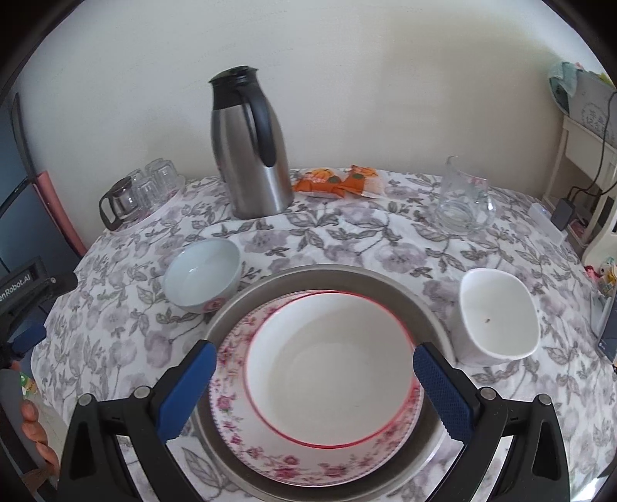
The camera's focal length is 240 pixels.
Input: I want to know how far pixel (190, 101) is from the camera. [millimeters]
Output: 443
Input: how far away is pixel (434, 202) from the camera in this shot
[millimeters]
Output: 407
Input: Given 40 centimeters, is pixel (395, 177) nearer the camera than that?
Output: no
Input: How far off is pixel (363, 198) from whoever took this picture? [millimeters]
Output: 424
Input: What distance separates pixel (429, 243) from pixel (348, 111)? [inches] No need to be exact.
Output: 14
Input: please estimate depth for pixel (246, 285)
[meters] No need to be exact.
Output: 0.32
